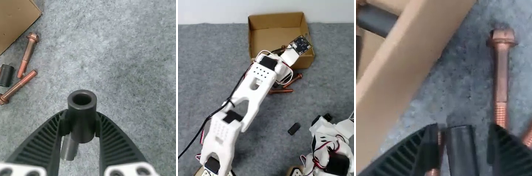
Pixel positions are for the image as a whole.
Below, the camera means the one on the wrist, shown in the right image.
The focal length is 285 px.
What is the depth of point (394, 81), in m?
0.153
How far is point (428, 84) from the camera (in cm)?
20.0
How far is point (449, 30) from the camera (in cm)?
18.3
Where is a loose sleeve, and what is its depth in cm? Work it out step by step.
Position in the image: (461, 154)
Endpoints: (447, 156), (476, 152)
Apparent size = sqrt((476 - 447)**2 + (156 - 152)**2) = 29 px
True size ~ 1.8 cm
Depth = focal length * true size / apparent size = 285 * 1.8 / 29 = 17.7 cm
